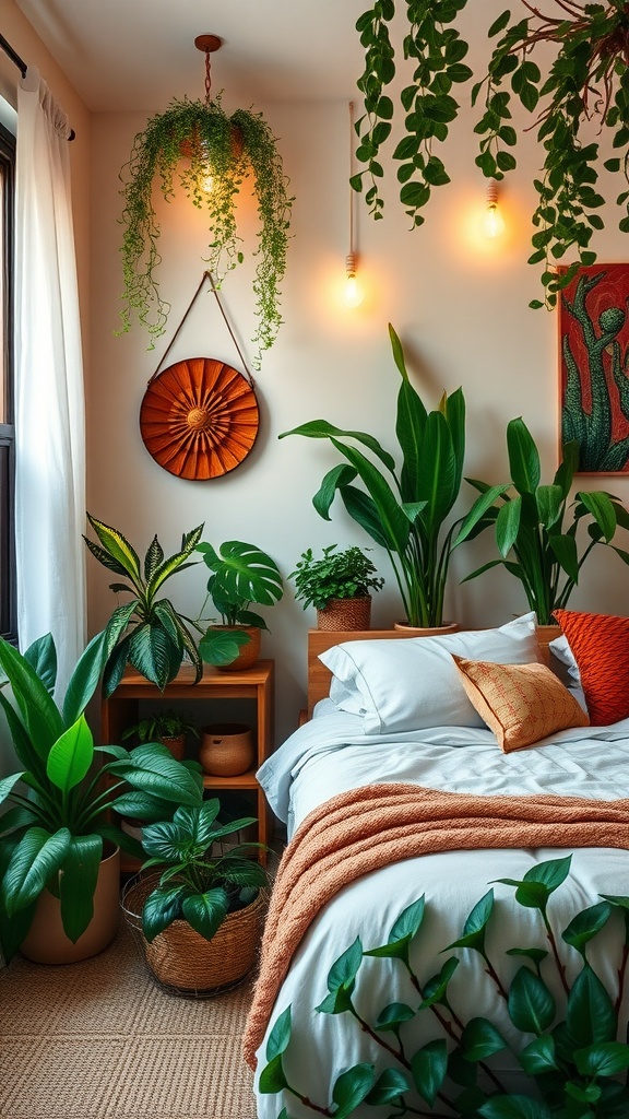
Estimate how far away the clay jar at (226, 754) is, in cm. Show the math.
Edge pixels: (199, 751), (254, 752)
True size: about 19.1 cm
Size in the image = sqrt((254 - 199)^2 + (752 - 751)^2) = 55 px
Focal length: about 880 px
Distance from the camera = focal length * true size / size in the image = 880 * 19.1 / 55 = 305.6 cm
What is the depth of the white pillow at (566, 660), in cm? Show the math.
Edge pixels: (558, 637), (580, 688)
True size: about 18.7 cm
Size in the image = sqrt((580 - 558)^2 + (688 - 637)^2) = 56 px
Distance from the camera = focal length * true size / size in the image = 880 * 18.7 / 56 = 293.9 cm
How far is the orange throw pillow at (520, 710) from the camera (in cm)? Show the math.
Edge pixels: (453, 656), (589, 725)
True size: about 44.4 cm
Size in the image = sqrt((589 - 453)^2 + (725 - 656)^2) = 153 px
Distance from the camera = focal length * true size / size in the image = 880 * 44.4 / 153 = 255.4 cm
